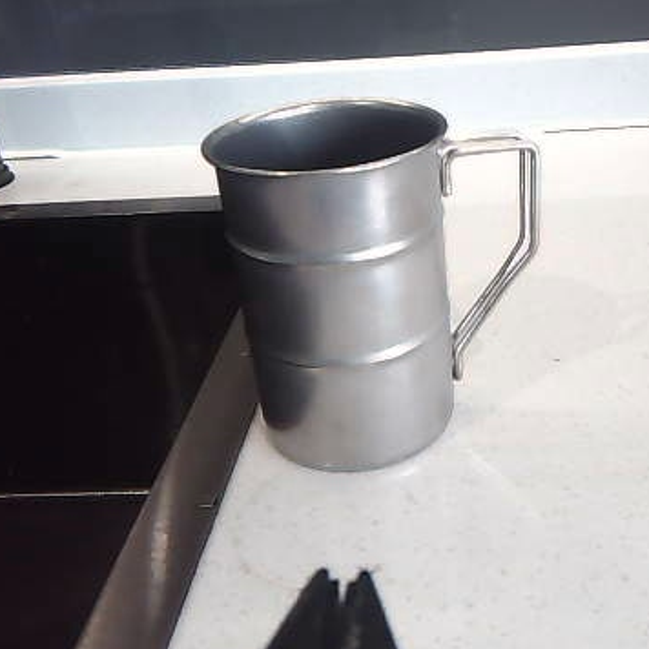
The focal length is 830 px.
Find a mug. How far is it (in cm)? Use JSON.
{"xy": [334, 186], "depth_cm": 22.5}
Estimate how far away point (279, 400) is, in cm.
27.2
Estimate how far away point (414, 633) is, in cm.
21.5
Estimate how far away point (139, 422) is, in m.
0.52
